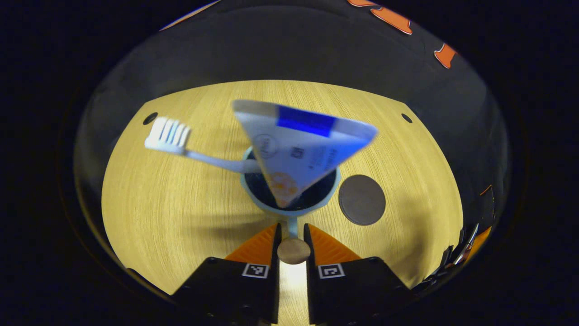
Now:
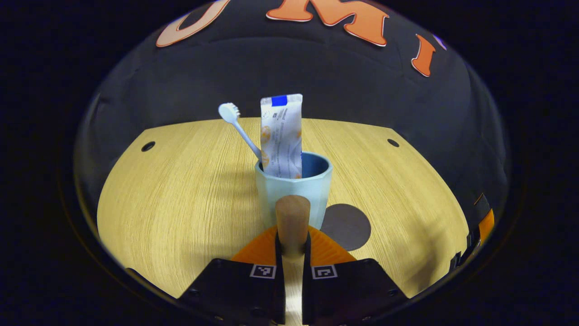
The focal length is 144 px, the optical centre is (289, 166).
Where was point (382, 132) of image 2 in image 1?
[397, 106]
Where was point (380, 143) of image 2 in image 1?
[395, 117]
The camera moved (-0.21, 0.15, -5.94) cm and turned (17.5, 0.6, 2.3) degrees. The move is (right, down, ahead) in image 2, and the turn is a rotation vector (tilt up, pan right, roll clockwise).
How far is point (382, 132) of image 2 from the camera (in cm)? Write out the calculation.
In image 1: (397, 106)
Lens distortion: too large to triangulate
Estimated depth ~ 54.8 cm
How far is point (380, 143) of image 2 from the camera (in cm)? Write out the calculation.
In image 1: (395, 117)
Lens distortion: too large to triangulate
Estimated depth ~ 45.9 cm
